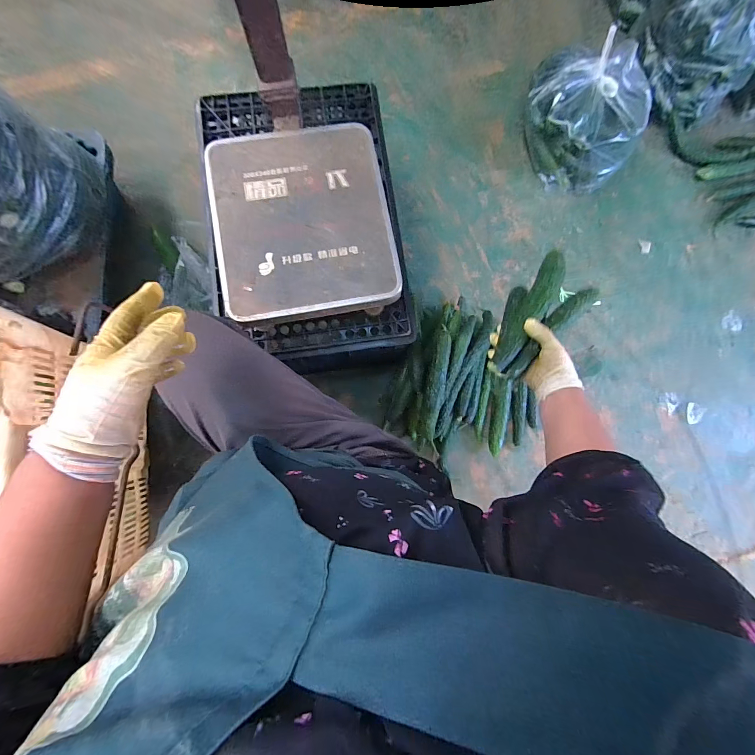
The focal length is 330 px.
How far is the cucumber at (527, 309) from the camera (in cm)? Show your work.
Endpoints: (564, 257), (491, 361)
True size: about 21.3 cm
Apparent size = sqrt((564 - 491)^2 + (361 - 257)^2) = 127 px
Distance from the camera = focal length * true size / apparent size = 330 * 21.3 / 127 = 55.3 cm
